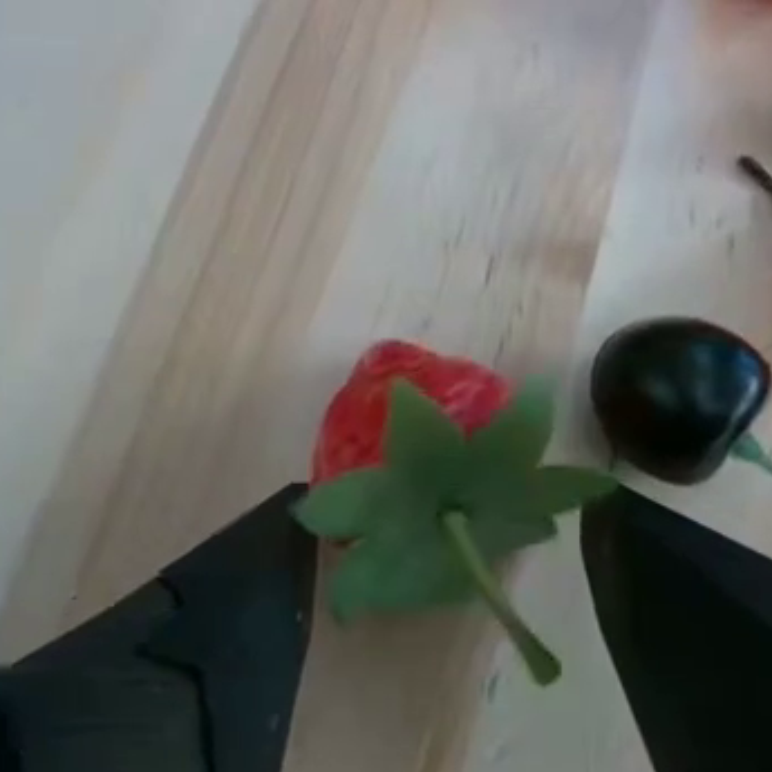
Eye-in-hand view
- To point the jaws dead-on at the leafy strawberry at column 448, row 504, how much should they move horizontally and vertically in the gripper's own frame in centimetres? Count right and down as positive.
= -0.4, -1.1
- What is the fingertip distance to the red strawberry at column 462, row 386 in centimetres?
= 2.4
